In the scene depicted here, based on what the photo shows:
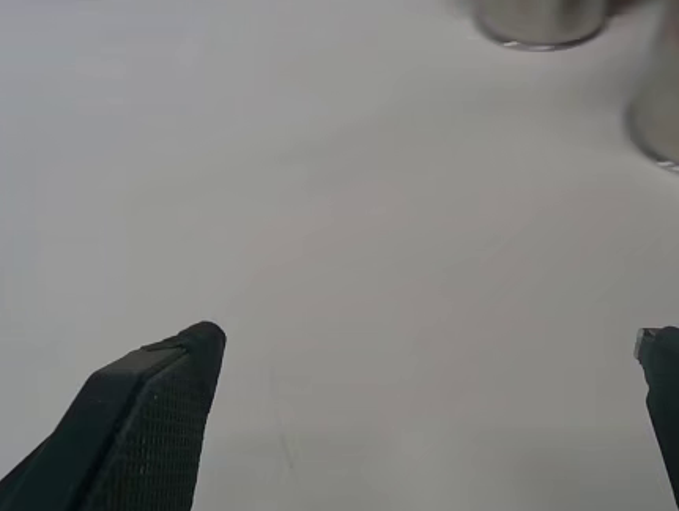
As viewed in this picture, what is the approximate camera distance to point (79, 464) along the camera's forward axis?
2.50 inches

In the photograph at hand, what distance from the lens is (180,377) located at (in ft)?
0.278

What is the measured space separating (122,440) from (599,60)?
0.844 feet

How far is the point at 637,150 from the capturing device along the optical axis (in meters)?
0.220

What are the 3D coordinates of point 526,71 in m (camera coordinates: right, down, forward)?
(0.079, -0.078, 0.262)

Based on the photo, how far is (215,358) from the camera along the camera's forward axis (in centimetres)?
10.1

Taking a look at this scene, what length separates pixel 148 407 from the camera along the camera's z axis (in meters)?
0.074

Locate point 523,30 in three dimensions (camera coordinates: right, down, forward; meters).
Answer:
(0.082, -0.100, 0.276)

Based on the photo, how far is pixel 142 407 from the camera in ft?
0.238

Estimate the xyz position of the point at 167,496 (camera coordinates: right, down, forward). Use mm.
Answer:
(-22, 30, 78)

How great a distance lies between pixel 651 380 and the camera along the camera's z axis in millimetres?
92

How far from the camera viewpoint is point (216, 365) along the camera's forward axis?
0.102 metres

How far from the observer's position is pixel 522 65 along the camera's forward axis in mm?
266
